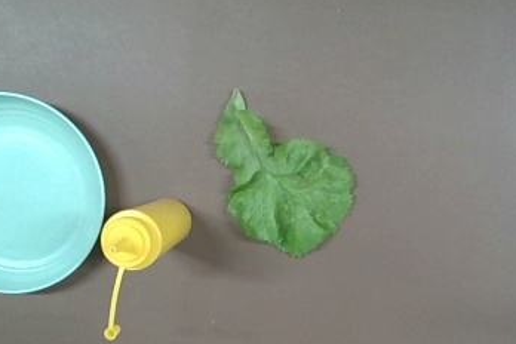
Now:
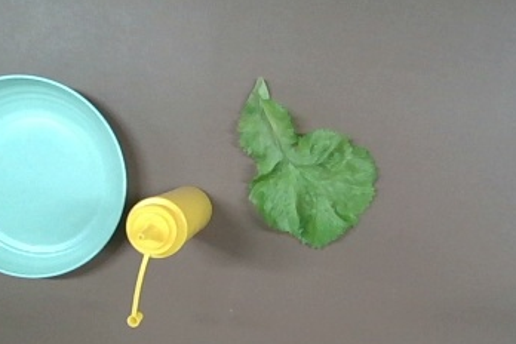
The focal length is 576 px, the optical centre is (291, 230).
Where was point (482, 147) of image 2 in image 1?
[459, 152]
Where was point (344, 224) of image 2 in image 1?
[323, 232]
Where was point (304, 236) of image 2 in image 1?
[284, 245]
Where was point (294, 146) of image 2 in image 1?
[270, 155]
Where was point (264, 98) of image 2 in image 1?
[240, 109]
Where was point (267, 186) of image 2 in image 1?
[245, 196]
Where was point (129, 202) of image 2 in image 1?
[107, 215]
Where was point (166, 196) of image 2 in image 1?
[141, 209]
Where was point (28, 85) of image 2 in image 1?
[6, 101]
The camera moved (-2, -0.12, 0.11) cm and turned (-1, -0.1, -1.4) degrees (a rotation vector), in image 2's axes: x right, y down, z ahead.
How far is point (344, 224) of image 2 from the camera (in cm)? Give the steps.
Same point in image 1: (323, 232)
Lens distortion: small
With the camera's turn undone = (323, 232) rotated by (1, 0.1, 1.4) degrees = (324, 223)
Disparity in x = 324 - 344 = -20 px
Pixels from centre = 324 - 291 = 33 px
Depth = (focal length · move right - pixels from centre · move ahead) / disparity = (576 · (-2) - 33 · 0.11) / (-20) = (-1152 - 3.63) / (-20) = -1155.63 / (-20) = 57.8 cm
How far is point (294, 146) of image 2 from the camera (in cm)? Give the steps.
Same point in image 1: (270, 155)
Lens distortion: small
With the camera's turn undone = (270, 155) rotated by (1, 0.1, 1.4) degrees = (273, 144)
Disparity in x = 273 - 294 = -21 px
Pixels from centre = 273 - 291 = -18 px
Depth = (focal length · move right - pixels from centre · move ahead) / disparity = (576 · (-2) - (-18) · 0.11) / (-21) = (-1152 - (-1.98)) / (-21) = -1150.02 / (-21) = 54.8 cm
